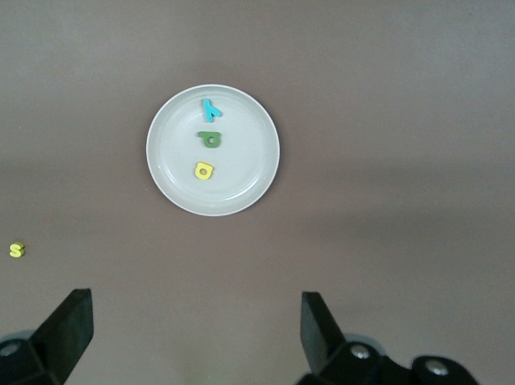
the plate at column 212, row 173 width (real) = 7.8 inches
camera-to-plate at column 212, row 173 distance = 21.8 inches
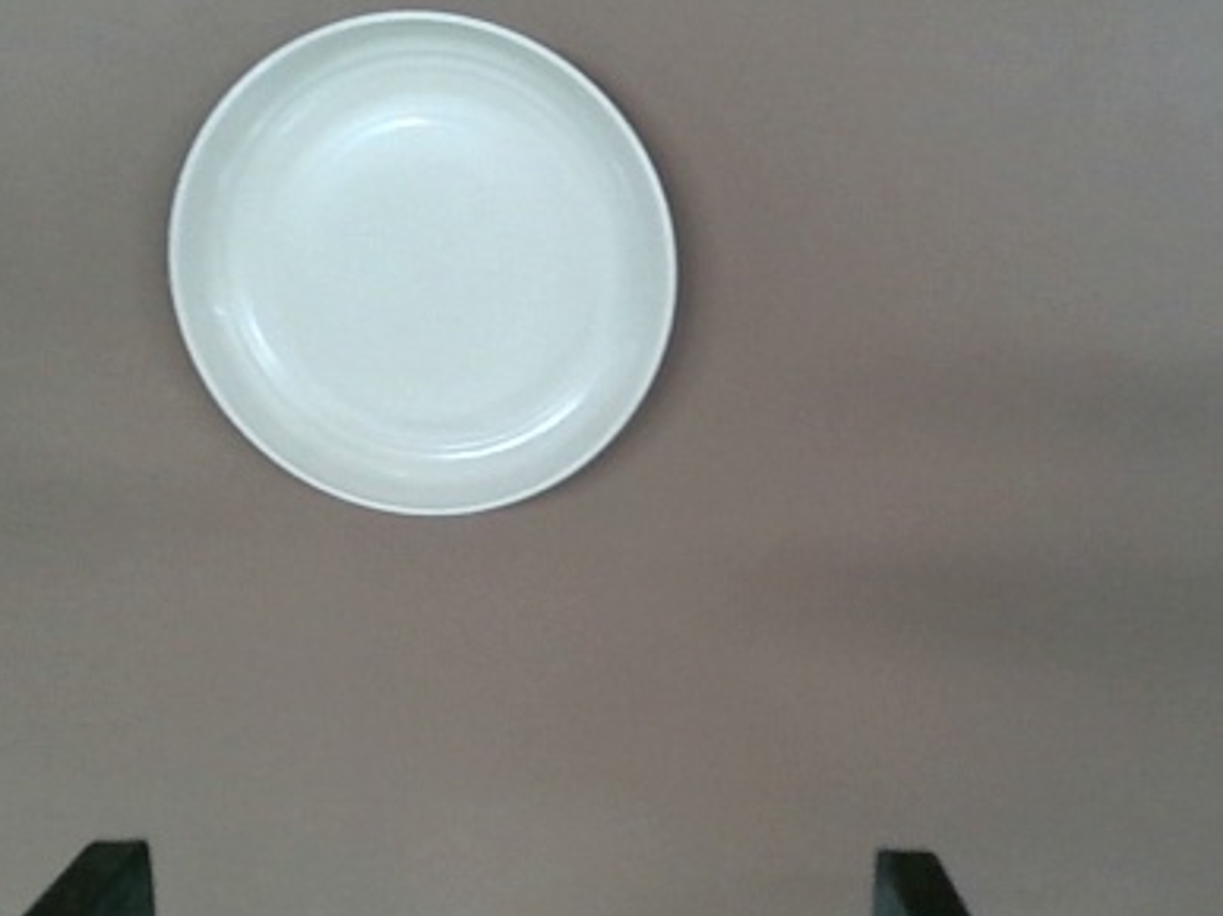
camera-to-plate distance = 19.4 inches
